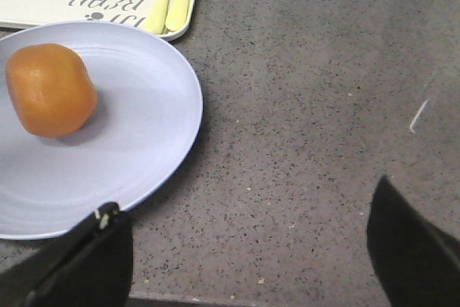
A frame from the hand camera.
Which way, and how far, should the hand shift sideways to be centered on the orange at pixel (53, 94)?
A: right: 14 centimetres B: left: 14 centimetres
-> B
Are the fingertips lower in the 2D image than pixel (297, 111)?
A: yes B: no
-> A
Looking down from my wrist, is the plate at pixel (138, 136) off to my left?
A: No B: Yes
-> B
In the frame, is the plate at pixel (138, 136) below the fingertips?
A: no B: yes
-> A
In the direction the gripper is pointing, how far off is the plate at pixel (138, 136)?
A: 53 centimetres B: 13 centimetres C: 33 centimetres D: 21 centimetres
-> D
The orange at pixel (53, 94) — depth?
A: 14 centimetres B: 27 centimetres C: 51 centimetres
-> B
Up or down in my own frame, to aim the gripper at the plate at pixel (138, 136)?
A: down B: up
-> A
